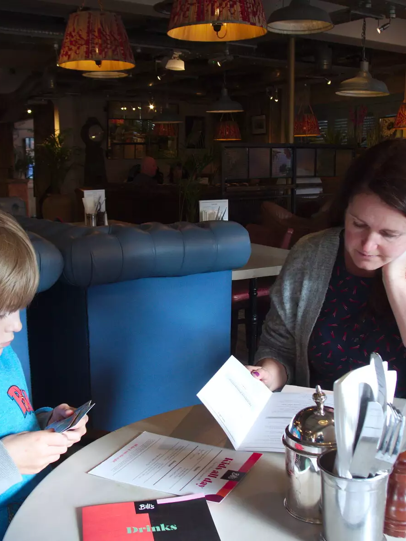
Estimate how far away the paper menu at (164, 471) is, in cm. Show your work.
Opposite edges: (89, 472), (261, 453)
Actual size across the line of sight: about 31.5 cm
Size in pixels = sqrt((261 - 89)^2 + (472 - 453)^2) = 173 px
Focal length: about 580 px
Depth = focal length * actual size / size in pixels = 580 * 31.5 / 173 = 105.6 cm
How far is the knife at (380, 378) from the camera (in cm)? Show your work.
Opposite edges: (374, 352), (384, 411)
Actual size across the line of sight: about 7.5 cm
Size in pixels = sqrt((384 - 374)^2 + (411 - 352)^2) = 60 px
Depth = focal length * actual size / size in pixels = 580 * 7.5 / 60 = 72.5 cm
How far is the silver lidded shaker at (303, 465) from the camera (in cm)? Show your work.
Opposite edges: (318, 385), (317, 523)
Actual size across the line of sight: about 20.7 cm
Size in pixels = sqrt((318 - 317)^2 + (523 - 385)^2) = 138 px
Depth = focal length * actual size / size in pixels = 580 * 20.7 / 138 = 87.0 cm
